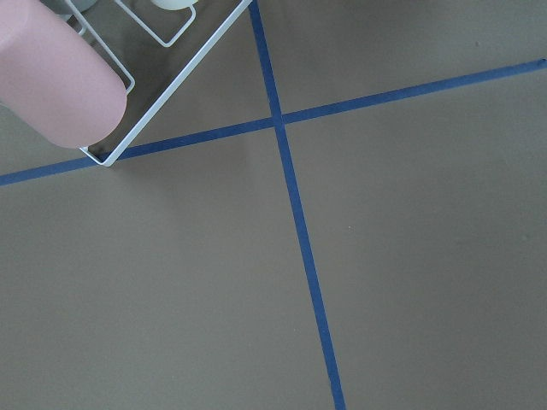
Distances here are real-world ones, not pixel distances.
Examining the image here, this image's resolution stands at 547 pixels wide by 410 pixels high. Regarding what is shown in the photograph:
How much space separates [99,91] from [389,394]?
1.189 ft

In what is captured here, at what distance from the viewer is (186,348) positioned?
37.7 centimetres

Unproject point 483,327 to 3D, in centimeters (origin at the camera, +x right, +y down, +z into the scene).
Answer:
(19.8, 11.4, 37.5)

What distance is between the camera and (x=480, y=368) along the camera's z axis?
373 millimetres

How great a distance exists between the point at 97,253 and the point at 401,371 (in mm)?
310

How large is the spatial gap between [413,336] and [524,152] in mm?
206

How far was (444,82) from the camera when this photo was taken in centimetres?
38.5

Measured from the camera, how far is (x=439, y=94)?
385 millimetres

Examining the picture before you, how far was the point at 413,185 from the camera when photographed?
15.01 inches

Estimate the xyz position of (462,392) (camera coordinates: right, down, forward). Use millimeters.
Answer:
(178, 174, 373)

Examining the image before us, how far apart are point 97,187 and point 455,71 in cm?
36.6

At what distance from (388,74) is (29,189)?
366 millimetres

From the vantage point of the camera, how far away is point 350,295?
1.239 ft

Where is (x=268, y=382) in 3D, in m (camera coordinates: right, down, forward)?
(-0.005, 0.165, 0.375)

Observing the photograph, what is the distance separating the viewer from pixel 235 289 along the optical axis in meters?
0.379

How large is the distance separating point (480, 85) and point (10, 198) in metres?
0.469

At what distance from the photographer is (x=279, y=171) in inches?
15.10

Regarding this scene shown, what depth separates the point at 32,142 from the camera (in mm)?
387
